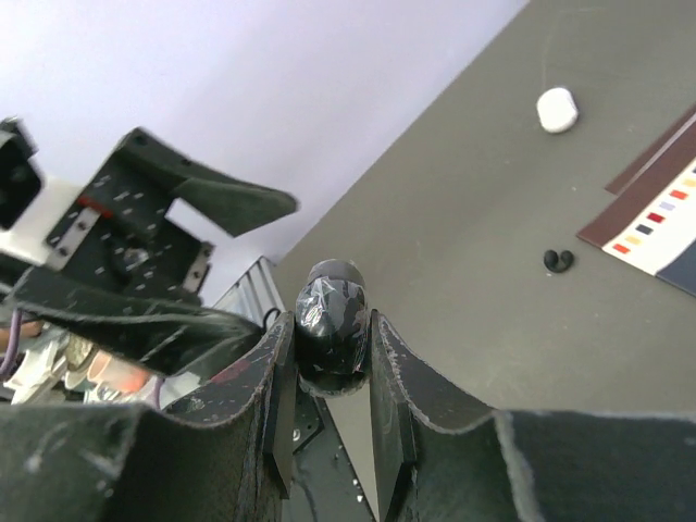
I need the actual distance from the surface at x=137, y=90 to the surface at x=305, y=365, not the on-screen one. about 62.6 centimeters
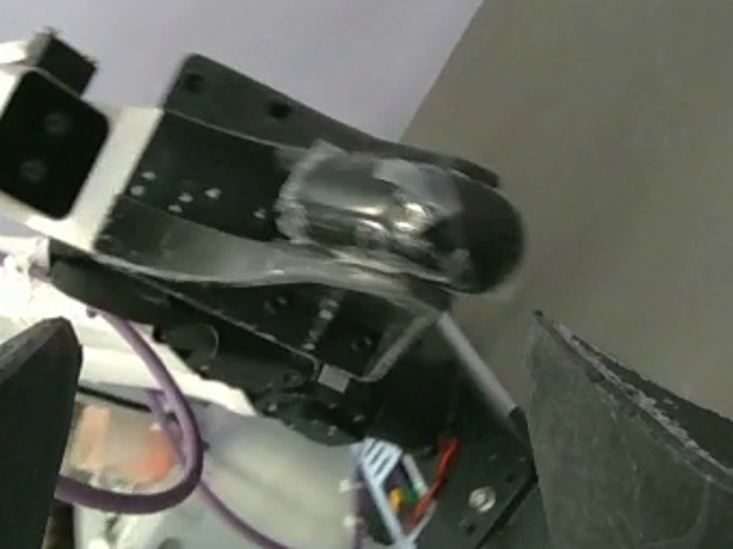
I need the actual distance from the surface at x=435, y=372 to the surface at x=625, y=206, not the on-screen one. about 15.8 centimeters
